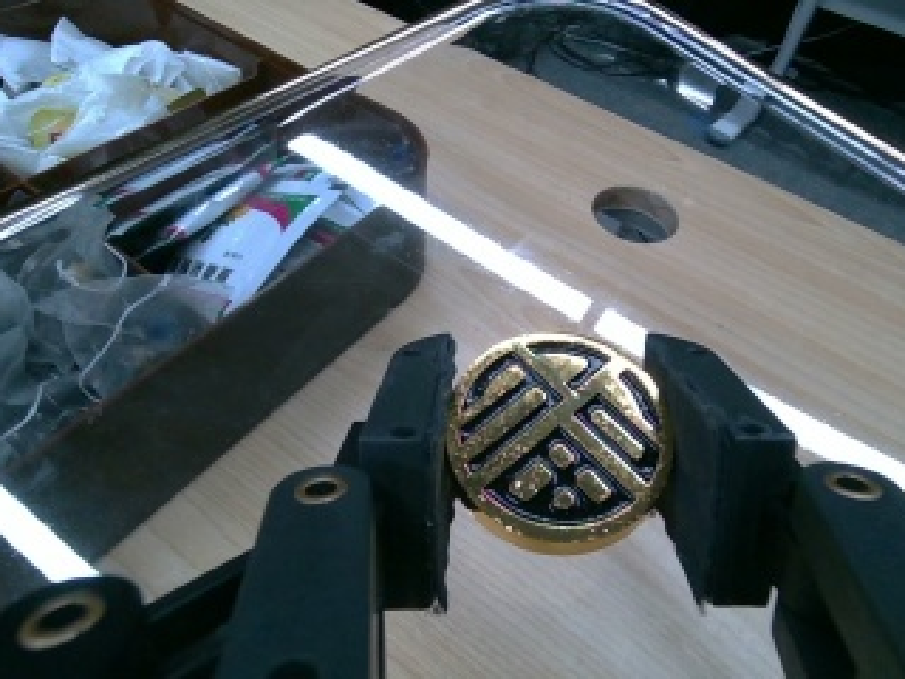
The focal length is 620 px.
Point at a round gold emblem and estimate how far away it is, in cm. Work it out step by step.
Pixel: (558, 439)
Edge pixels: (558, 335), (558, 553)
Size in pixels = 553 − 335 = 218 px
Physical size ≈ 3.1 cm
Depth = focal length × physical size / size in pixels = 620 × 3.1 / 218 = 8.8 cm
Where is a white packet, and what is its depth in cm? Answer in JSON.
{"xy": [15, 55], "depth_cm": 30.8}
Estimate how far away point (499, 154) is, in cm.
37.6
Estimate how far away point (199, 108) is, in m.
0.296
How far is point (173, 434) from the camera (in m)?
0.207
